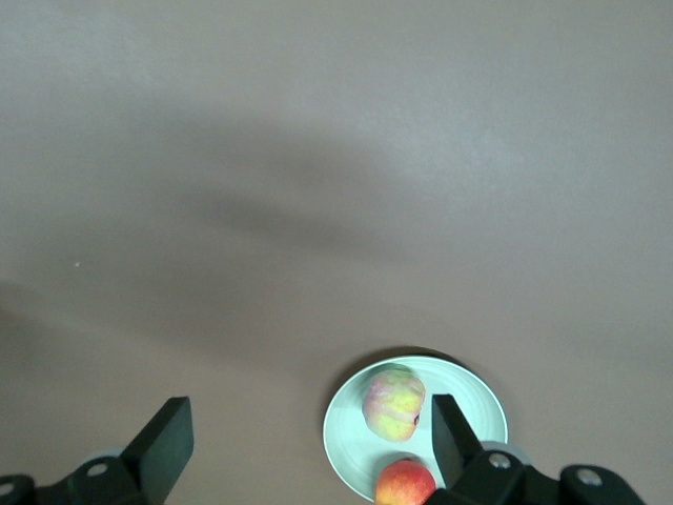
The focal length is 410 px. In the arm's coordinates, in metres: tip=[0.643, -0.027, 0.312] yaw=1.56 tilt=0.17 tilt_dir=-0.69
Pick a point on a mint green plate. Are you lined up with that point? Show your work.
Mint green plate: pixel (359, 452)
Spot straight below the gripper: (354, 240)
Error right in the image ≈ 0.005 m
Error up in the image ≈ -0.283 m
Image right, in the arm's axes = (cos(yaw), sin(yaw)) = (cos(1.56), sin(1.56)) = (0.011, 1.000)
Image up, in the arm's axes = (-sin(yaw), cos(yaw)) = (-1.000, 0.011)
Move = error right × image right + error up × image up = 0.005 × (0.011, 1.000) + (-0.283) × (-1.000, 0.011) = (0.283, 0.002) m
Target = tip + move = (0.643, -0.027) + (0.283, 0.002) = (0.926, -0.025) m
Distance to move = √(0.283² + 0.002²) = 0.283 m
Lined up (within 0.02 m)? 0.283 ≥ 0.02, so no
